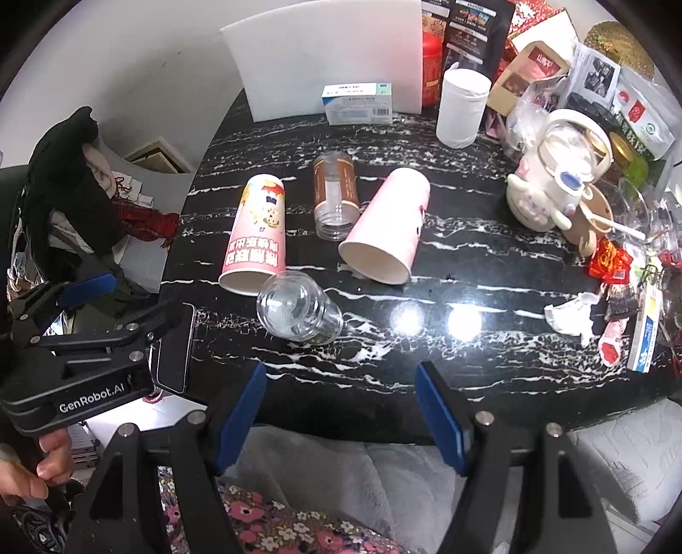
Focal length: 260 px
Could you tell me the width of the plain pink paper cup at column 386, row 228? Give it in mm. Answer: ~74 mm
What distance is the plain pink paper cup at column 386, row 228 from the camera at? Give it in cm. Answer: ~27 cm
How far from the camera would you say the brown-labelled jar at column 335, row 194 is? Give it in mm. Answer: ~318 mm
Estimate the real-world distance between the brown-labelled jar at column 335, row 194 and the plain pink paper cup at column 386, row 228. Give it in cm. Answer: ~9 cm
